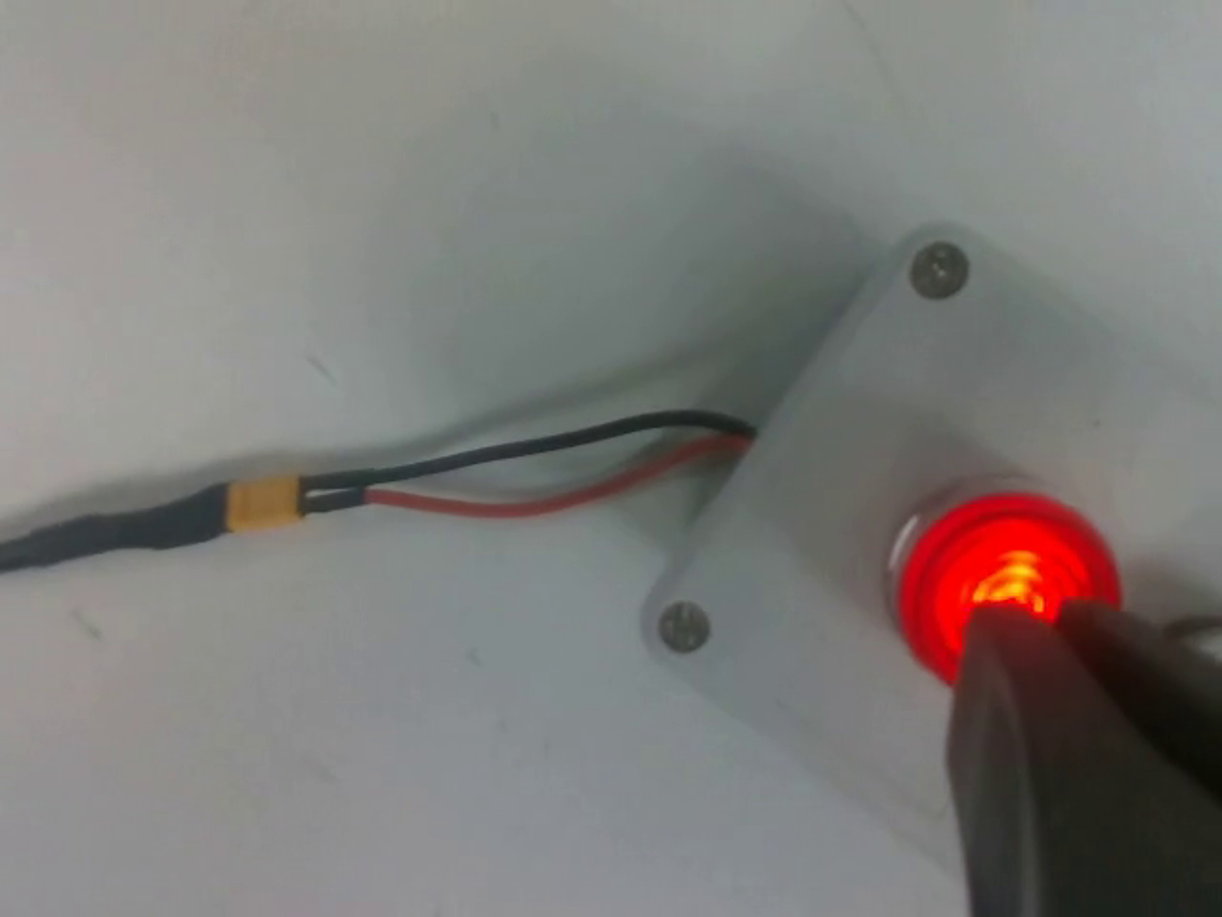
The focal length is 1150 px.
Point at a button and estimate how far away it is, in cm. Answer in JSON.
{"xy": [995, 566], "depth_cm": 14.5}
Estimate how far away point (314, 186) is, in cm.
24.4
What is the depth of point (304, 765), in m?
0.252
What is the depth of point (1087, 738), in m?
0.072
